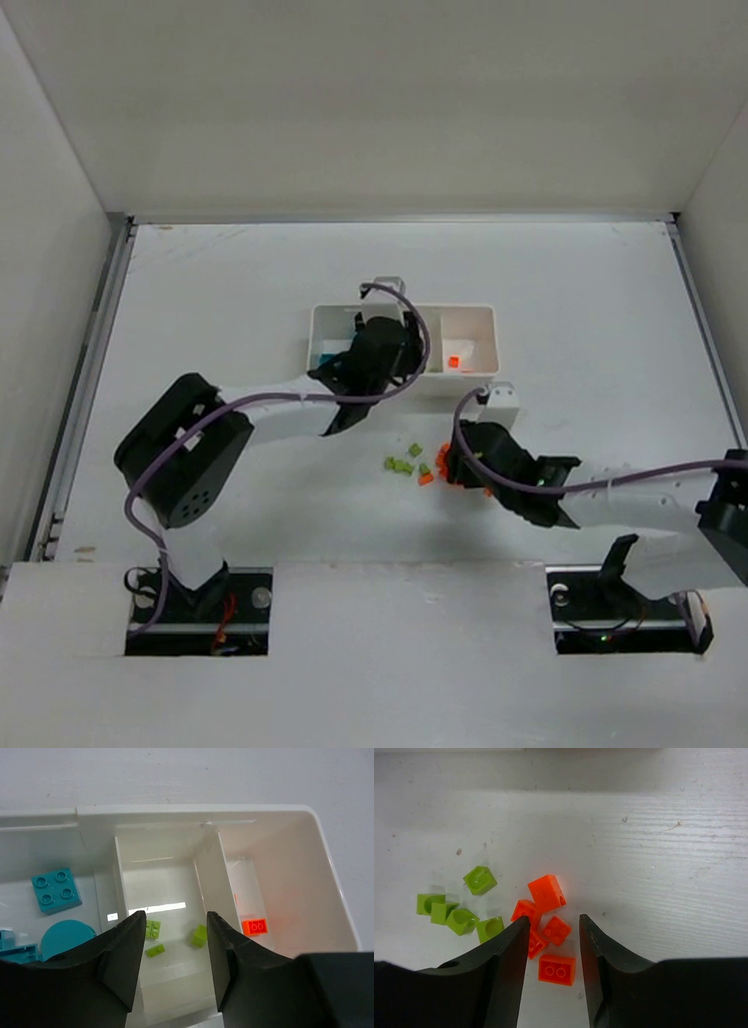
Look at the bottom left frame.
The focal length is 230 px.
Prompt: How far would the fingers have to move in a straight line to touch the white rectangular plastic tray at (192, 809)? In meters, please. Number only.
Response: 0.079

